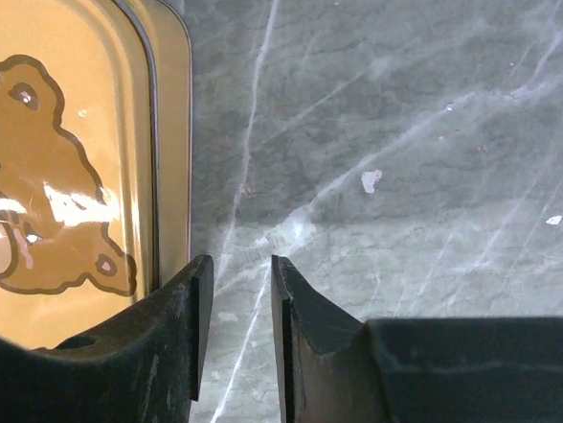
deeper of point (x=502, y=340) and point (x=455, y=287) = point (x=455, y=287)
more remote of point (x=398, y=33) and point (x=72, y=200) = point (x=398, y=33)
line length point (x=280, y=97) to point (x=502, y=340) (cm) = 13
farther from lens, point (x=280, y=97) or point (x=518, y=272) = point (x=518, y=272)
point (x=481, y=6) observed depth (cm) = 14
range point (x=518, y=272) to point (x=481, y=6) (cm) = 11
